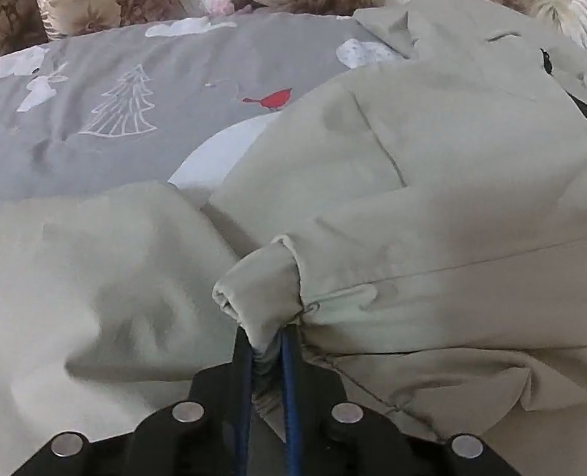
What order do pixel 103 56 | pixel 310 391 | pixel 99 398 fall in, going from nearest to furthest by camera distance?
pixel 310 391
pixel 99 398
pixel 103 56

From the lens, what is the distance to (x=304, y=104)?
0.210m

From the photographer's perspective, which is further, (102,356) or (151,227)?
(151,227)

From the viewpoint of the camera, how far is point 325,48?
0.280 m

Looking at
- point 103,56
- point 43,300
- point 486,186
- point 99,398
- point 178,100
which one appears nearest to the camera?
point 99,398

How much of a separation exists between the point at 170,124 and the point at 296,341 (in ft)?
0.539

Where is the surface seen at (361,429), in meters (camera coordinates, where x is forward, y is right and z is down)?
(0.071, 0.014, 0.038)

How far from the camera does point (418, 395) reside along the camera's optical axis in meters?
0.128

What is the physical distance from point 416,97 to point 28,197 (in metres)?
0.233

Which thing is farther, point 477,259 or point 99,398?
point 477,259

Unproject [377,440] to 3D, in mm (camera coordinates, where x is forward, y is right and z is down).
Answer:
(68, 17, 39)

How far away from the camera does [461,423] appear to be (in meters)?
0.120

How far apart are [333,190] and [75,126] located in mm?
169

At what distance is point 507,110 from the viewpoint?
0.693ft

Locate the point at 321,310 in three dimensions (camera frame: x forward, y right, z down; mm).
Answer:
(127, 9, 24)

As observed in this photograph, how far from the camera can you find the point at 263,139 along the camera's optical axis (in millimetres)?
203

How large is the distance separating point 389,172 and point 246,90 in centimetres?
11.3

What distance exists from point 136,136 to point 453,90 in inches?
7.74

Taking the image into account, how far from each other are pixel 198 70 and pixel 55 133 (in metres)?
0.109

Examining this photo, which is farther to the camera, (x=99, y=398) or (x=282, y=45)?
(x=282, y=45)

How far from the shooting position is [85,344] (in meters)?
0.118

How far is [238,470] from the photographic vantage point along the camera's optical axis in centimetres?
6.4

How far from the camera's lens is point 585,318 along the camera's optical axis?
0.453 ft
